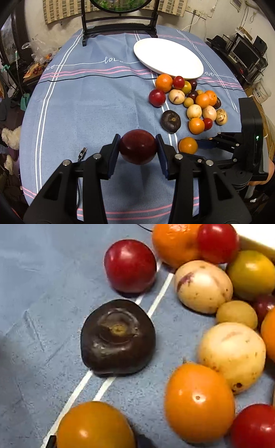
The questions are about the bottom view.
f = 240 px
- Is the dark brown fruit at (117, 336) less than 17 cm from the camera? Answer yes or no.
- Yes
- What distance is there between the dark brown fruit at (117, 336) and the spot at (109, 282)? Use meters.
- 0.066 m
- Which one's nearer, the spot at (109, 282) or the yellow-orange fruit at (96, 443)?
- The yellow-orange fruit at (96, 443)
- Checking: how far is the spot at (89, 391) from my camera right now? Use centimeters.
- 13.3 cm
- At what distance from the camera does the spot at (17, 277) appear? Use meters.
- 0.199 m
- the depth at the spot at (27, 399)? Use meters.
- 0.131 m
